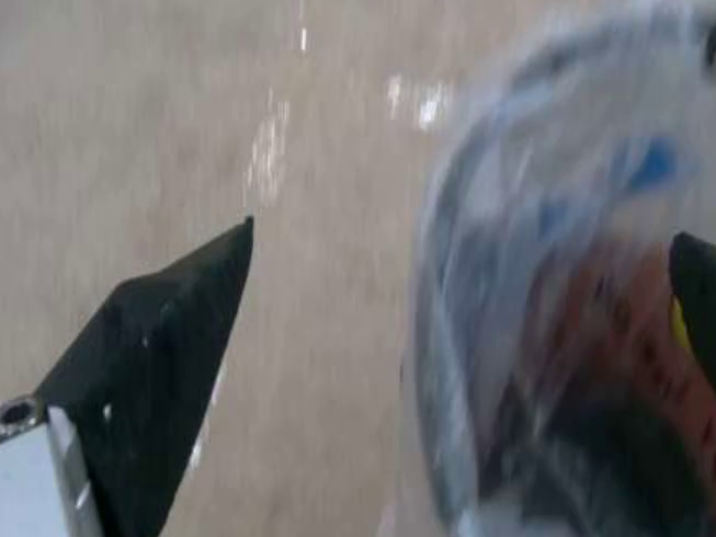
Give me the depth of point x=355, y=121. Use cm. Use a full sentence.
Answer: The z-distance from the camera to point x=355, y=121 is 54.9 centimetres.
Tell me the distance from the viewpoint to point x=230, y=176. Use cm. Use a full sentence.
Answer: Point x=230, y=176 appears at a camera distance of 54.0 centimetres.
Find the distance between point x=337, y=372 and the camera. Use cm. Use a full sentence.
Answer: The estimated depth of point x=337, y=372 from the camera is 44.8 centimetres.
